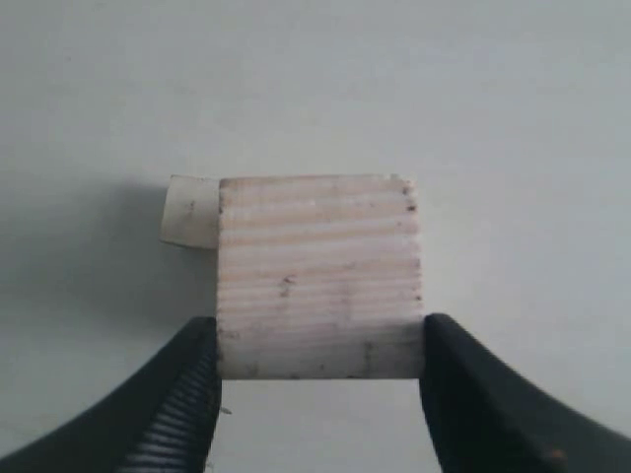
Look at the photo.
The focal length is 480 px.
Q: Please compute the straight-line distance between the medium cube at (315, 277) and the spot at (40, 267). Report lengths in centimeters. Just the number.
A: 28.3
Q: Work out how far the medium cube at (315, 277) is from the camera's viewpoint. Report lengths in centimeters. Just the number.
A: 11.0
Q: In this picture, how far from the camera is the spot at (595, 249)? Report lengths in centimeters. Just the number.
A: 29.9
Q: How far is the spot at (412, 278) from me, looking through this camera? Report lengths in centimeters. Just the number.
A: 11.0
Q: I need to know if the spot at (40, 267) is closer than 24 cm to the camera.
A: no
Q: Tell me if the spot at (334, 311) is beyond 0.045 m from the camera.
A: yes
